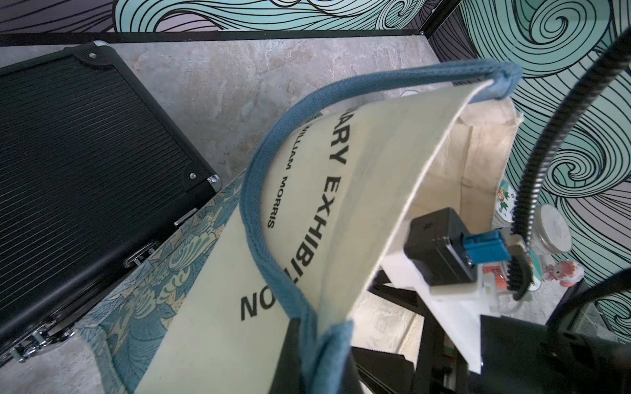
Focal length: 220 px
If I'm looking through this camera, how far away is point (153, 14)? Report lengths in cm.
34.1 cm.

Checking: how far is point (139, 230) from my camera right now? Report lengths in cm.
It's 20.9 cm away.

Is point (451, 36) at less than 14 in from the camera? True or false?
false

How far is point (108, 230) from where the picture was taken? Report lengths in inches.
7.9 in or so.

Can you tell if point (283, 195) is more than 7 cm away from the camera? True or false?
true

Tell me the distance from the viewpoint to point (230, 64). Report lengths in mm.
I'd say 373 mm.

